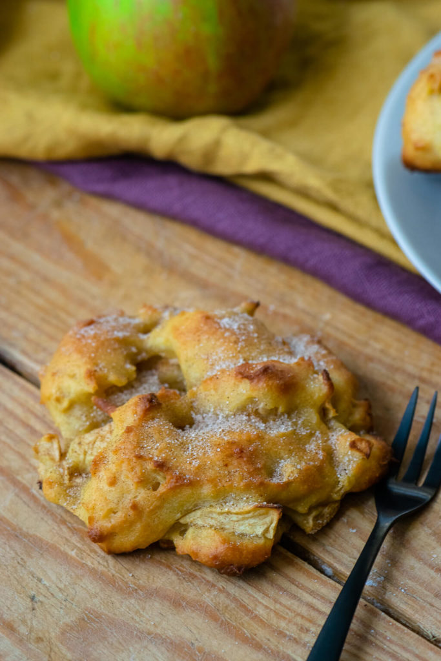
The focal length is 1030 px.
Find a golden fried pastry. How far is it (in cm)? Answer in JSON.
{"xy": [201, 433], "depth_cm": 28.6}
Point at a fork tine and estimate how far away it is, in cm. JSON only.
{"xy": [403, 434], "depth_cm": 30.6}
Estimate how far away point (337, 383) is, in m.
0.30
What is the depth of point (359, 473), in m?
0.29
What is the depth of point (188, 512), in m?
0.28
